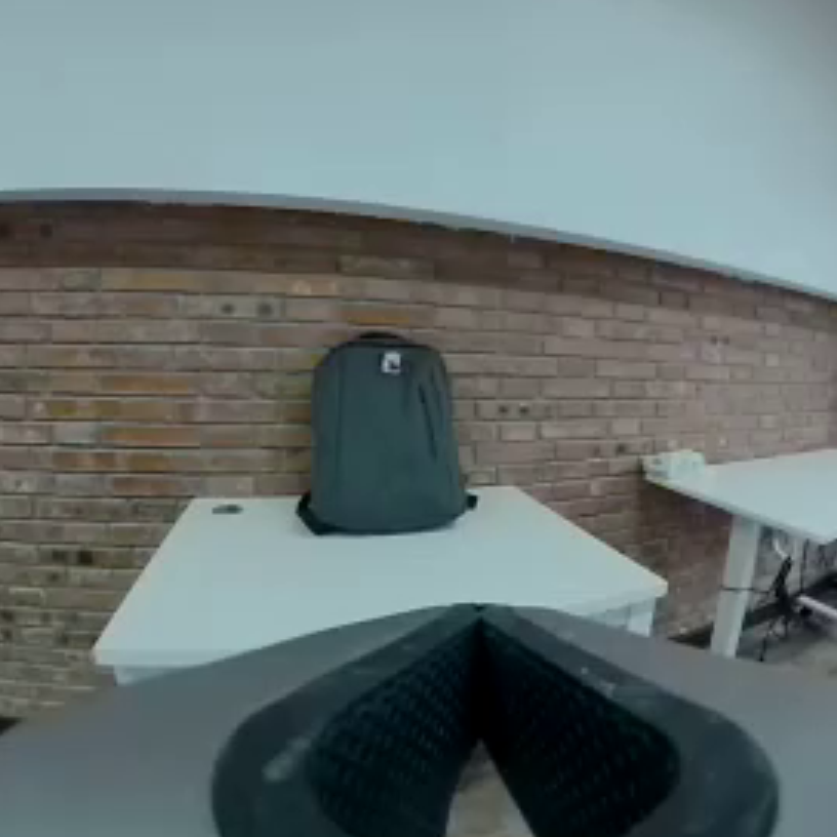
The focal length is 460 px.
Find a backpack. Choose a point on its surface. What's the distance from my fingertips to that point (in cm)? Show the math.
Where the fingertips would meet: pixel (495, 597), depth ≈ 11.0 cm
Backpack: pixel (386, 447), depth ≈ 85.9 cm
Ahead = object depth - fingertip depth = 85.9 - 11.0 = 74.9 cm
Right of the fingertips ≈ -15.4 cm
Down from the fingertips ≈ 6.4 cm
Total distance = √(ahead² + right² + down²) = √(74.9² + (-15.4)² + 6.4²) = 76.7 cm
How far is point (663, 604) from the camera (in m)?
1.47
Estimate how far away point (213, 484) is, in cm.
98.6
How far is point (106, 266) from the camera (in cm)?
87.8
